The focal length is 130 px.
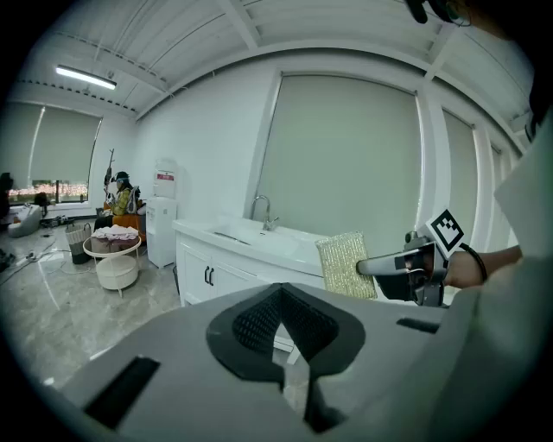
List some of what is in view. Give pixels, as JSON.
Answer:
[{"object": "window", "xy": [53, 156]}]

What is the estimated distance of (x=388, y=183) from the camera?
92.7 cm

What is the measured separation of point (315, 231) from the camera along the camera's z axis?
113.4cm

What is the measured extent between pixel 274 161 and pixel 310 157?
0.35 metres

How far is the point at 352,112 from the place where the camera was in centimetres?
95.8

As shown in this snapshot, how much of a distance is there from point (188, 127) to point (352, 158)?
6.573 ft

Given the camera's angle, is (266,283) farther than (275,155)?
No

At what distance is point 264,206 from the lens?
1.25m

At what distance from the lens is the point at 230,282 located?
0.67 m

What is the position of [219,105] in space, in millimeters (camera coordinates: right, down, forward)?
(-678, -1342, 1159)

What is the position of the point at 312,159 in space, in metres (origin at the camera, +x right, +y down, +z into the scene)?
(0.313, -0.556, 1.104)

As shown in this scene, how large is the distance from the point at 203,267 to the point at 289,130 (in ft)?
4.53

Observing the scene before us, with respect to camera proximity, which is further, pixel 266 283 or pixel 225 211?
pixel 225 211

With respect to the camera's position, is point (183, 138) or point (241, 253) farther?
point (183, 138)

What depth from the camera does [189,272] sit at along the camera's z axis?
2.549 ft

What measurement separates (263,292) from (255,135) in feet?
4.24

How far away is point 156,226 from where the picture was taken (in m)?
1.19

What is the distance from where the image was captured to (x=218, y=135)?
46.46 inches
